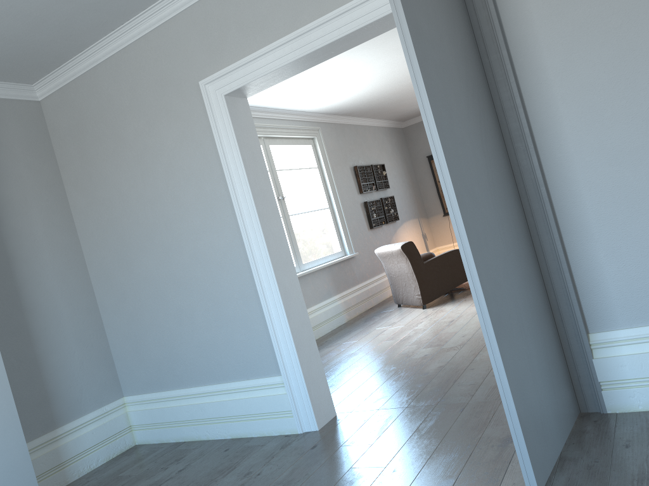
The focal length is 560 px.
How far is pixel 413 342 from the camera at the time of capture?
4901mm

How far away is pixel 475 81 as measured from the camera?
2447 millimetres

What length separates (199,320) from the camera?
12.1ft

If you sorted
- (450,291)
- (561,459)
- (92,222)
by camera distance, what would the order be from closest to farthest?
(561,459), (92,222), (450,291)

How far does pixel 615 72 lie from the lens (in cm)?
233

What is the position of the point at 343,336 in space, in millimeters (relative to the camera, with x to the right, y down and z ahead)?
(203, 1060, 6093)

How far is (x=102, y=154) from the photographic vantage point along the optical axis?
3.94 metres

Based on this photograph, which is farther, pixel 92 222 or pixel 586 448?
pixel 92 222

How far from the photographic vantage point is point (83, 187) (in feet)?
13.4

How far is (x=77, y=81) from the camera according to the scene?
3961mm

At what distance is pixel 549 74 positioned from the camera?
2456 millimetres

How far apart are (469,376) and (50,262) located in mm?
2959

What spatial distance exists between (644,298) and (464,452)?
1024mm

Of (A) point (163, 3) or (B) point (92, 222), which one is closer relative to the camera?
(A) point (163, 3)

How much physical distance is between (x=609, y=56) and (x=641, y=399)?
1466 millimetres

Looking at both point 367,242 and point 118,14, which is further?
point 367,242

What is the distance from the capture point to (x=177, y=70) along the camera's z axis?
3494 mm

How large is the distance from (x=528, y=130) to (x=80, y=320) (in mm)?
3264

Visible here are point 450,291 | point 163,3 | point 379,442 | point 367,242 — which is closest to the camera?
point 379,442

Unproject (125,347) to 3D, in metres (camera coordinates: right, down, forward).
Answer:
(-1.45, 0.79, 4.11)

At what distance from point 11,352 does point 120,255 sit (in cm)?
92

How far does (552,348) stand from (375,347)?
109 inches

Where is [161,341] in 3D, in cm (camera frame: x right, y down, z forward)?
(-113, 71, 391)
